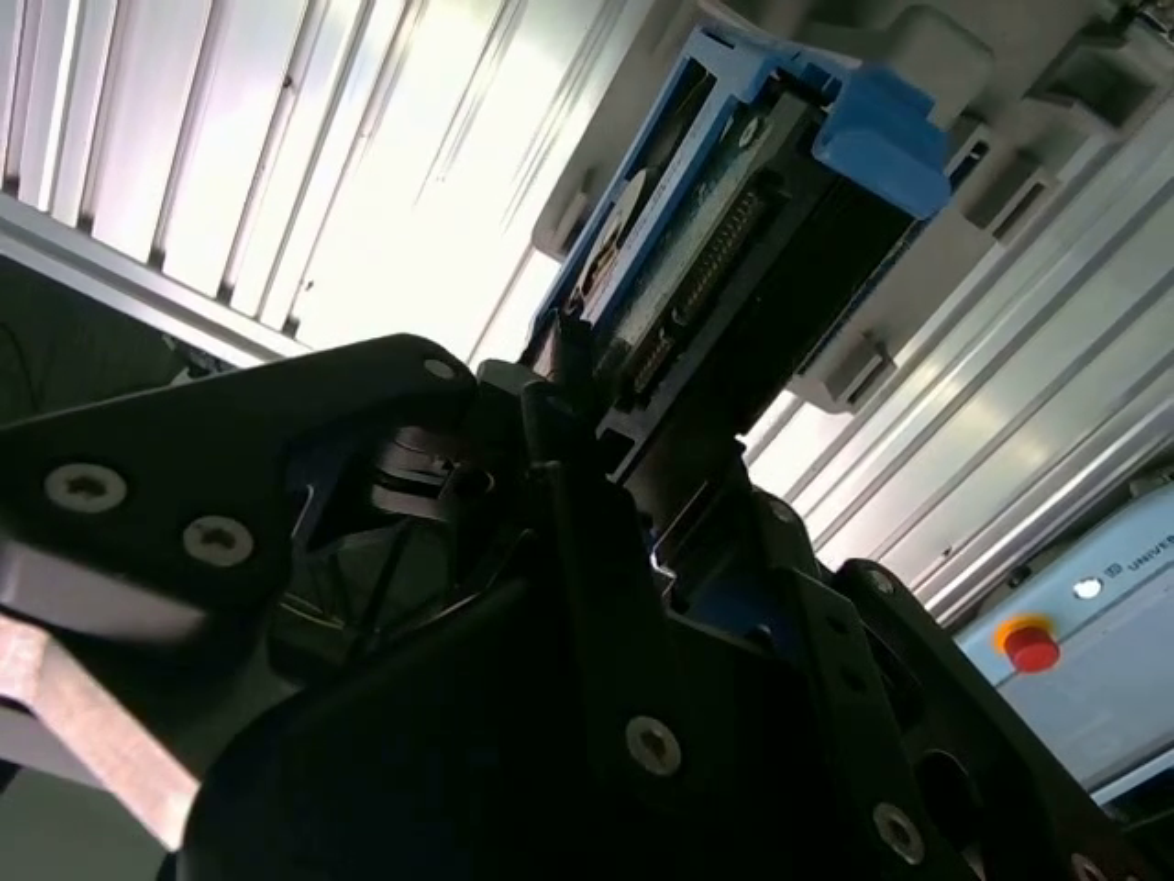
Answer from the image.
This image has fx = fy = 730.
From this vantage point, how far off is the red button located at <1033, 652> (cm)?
44.8 cm
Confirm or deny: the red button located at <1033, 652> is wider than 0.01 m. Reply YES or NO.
YES
